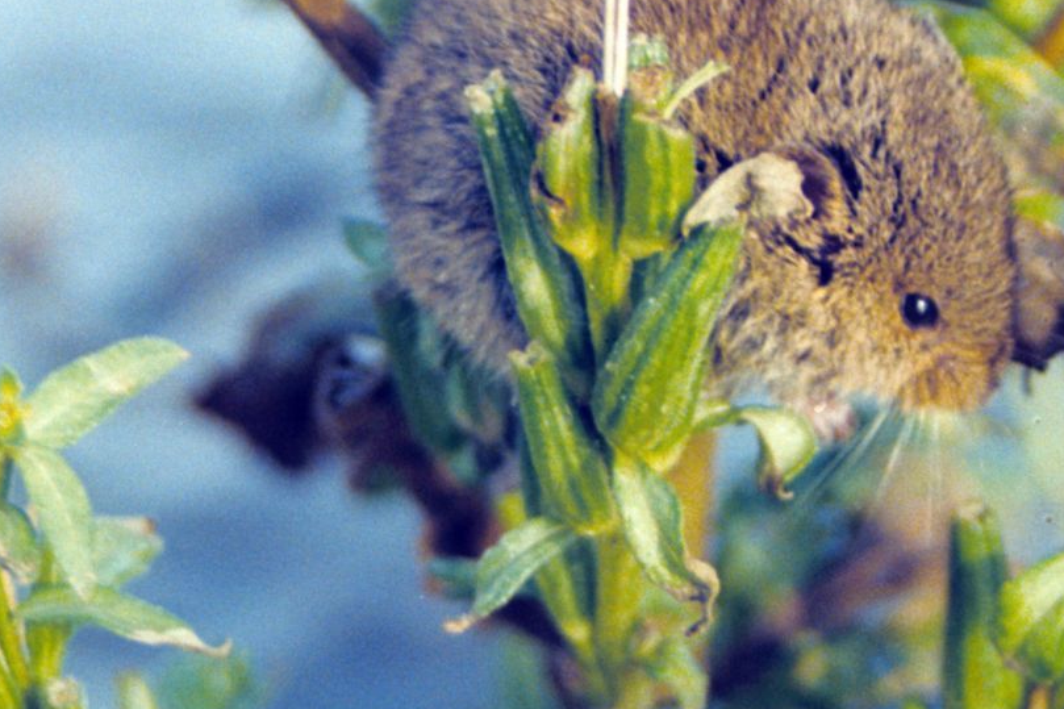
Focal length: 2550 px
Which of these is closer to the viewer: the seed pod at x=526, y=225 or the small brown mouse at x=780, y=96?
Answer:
seed pod
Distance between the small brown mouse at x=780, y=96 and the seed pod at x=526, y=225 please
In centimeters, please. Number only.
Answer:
5.1
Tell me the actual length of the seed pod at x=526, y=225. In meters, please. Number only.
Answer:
0.030
